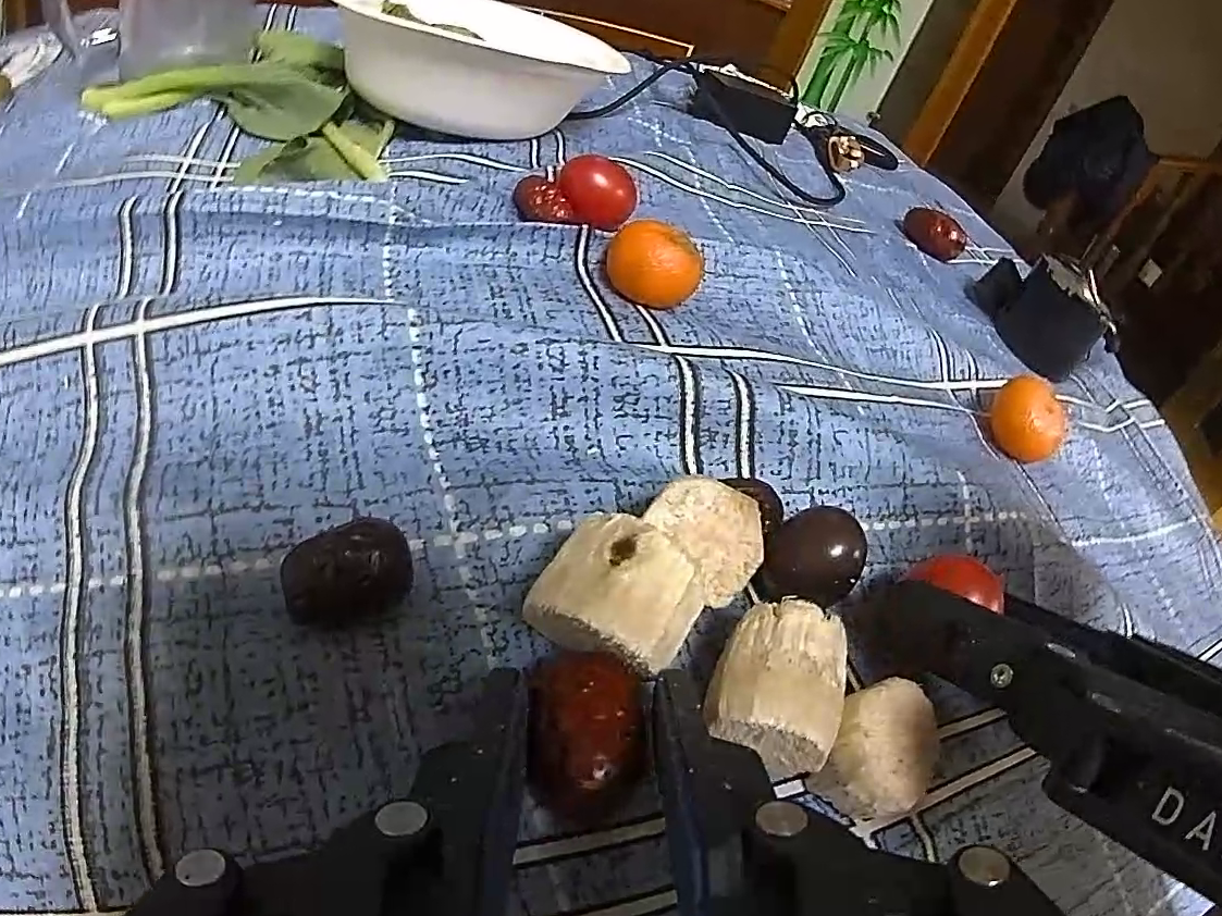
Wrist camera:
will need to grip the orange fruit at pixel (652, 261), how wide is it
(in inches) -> Around 1.3 inches
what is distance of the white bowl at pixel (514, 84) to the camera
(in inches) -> Around 9.1 inches
